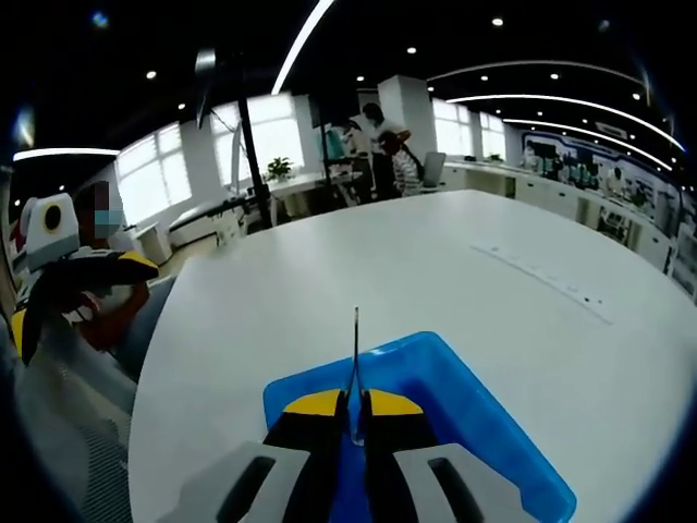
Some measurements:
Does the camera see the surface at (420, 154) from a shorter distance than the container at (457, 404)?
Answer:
no
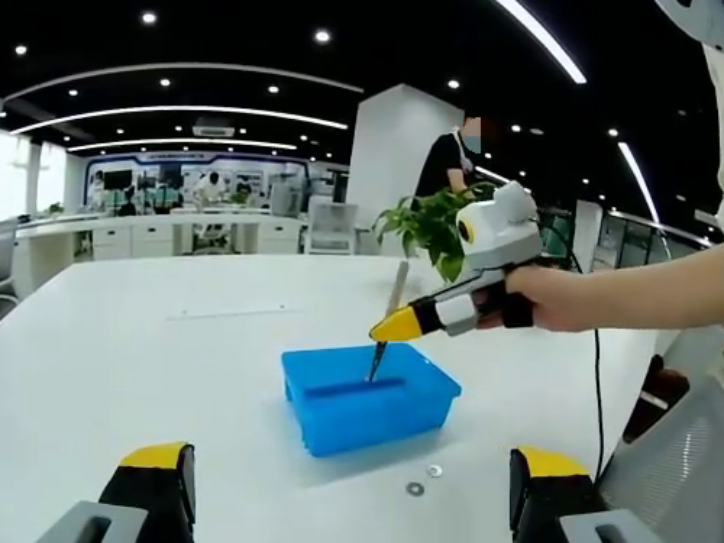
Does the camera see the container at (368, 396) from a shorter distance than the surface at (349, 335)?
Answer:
yes
